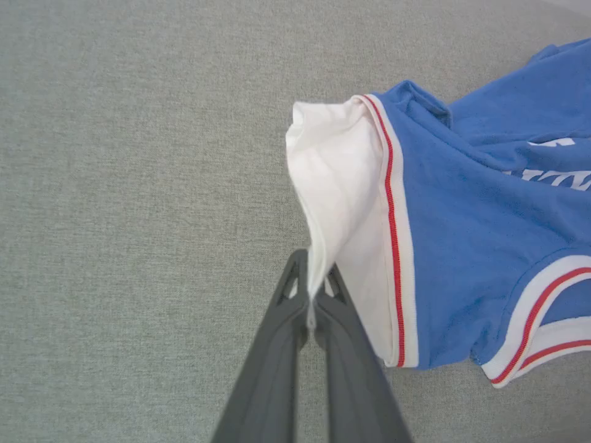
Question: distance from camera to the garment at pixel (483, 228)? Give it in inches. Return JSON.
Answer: {"estimate_in": 7.5}

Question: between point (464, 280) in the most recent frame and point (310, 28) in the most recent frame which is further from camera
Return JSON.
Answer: {"estimate": "point (310, 28) in the most recent frame"}

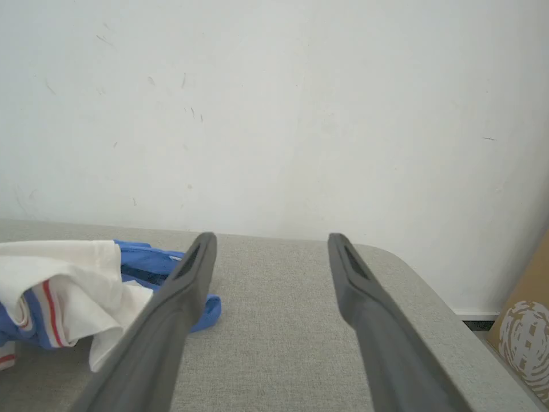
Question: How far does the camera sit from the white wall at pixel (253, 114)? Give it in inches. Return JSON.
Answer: {"estimate_in": 23.3}

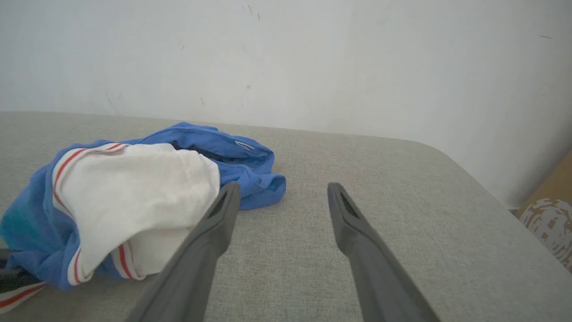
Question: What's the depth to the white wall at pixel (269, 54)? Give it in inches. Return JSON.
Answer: {"estimate_in": 20.6}

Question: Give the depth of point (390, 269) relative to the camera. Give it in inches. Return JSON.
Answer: {"estimate_in": 2.5}

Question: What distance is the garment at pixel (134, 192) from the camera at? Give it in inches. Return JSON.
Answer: {"estimate_in": 6.4}

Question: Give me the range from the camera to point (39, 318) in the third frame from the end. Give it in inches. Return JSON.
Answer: {"estimate_in": 6.7}

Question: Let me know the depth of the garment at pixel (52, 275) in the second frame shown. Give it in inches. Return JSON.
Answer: {"estimate_in": 7.4}

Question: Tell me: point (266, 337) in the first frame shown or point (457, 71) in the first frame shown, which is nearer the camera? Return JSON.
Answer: {"estimate": "point (266, 337) in the first frame shown"}

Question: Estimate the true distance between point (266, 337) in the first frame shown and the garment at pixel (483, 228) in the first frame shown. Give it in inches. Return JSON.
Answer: {"estimate_in": 7.1}

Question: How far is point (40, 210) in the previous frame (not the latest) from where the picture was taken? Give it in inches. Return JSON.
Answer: {"estimate_in": 25.4}

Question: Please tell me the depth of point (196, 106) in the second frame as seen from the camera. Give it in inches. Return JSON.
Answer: {"estimate_in": 22.8}

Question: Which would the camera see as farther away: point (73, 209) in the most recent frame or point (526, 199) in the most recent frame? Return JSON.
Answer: {"estimate": "point (526, 199) in the most recent frame"}

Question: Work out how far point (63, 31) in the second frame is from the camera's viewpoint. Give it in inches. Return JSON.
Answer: {"estimate_in": 20.1}

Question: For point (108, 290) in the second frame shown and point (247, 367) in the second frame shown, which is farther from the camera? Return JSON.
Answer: {"estimate": "point (247, 367) in the second frame shown"}

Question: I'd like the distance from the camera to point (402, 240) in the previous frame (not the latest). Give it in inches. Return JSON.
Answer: {"estimate_in": 29.2}

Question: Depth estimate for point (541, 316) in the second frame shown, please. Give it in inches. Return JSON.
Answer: {"estimate_in": 26.3}

